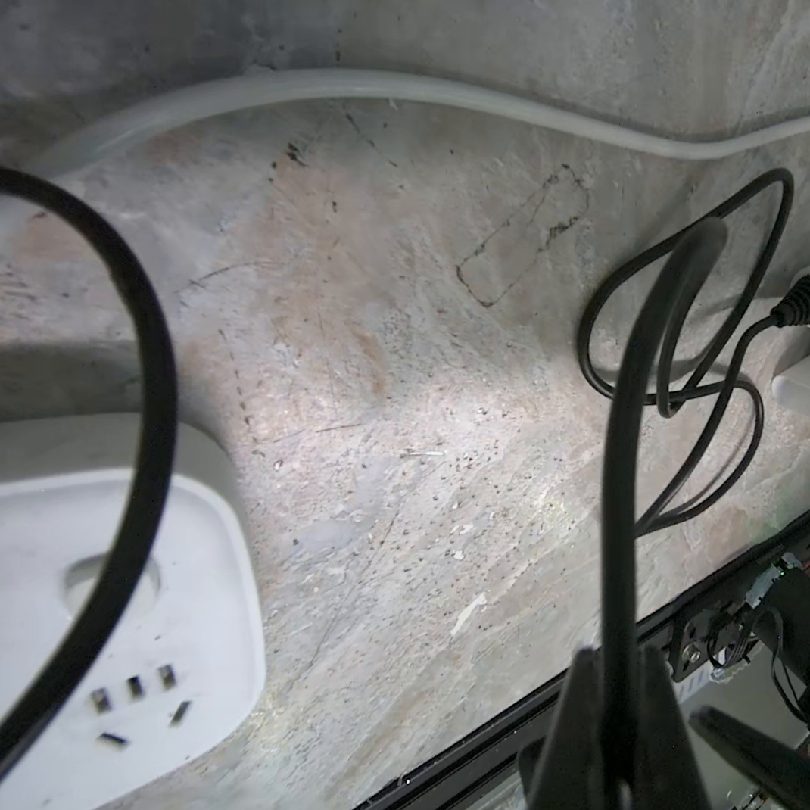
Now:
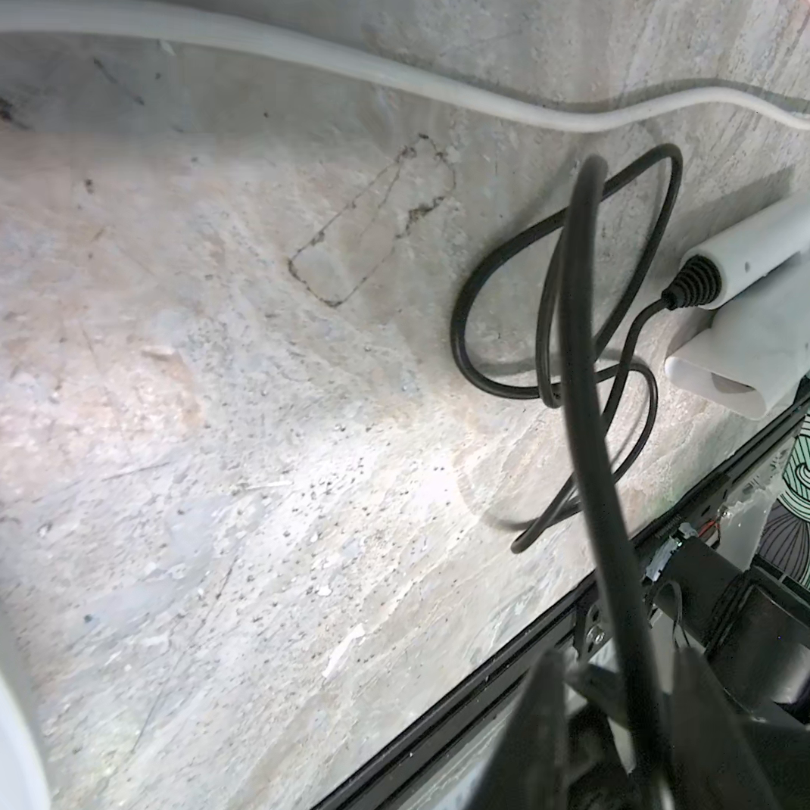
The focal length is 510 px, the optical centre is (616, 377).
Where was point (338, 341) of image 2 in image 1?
[488, 336]
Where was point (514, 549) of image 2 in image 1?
hidden
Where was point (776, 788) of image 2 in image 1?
moved
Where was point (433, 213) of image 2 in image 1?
[568, 231]
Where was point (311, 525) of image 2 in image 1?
[454, 494]
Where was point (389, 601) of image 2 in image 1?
[508, 576]
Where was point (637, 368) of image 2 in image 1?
[743, 385]
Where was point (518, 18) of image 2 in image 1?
[648, 63]
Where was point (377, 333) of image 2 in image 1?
[517, 332]
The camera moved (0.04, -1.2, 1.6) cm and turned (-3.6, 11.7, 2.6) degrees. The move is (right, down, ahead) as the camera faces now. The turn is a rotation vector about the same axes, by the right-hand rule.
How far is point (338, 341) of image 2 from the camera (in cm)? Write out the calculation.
In image 1: (488, 336)
Lens distortion: small
With the camera's turn undone = (488, 336) rotated by (3.6, -11.7, -2.6) degrees = (365, 308)
Disparity in y = 308 - 341 = -33 px
Pixels from centre = 308 - 377 = -69 px
Depth = (focal length * move down - pixels from centre * move ahead) / disparity = (510 * (-1.2) - (-69) * 1.6) / (-33) = (-612 - (-110.4)) / (-33) = -501.6 / (-33) = 15.2 cm
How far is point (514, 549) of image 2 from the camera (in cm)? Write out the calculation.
In image 1: hidden, so can't triangulate
Depth by eye ≈ 26.6 cm
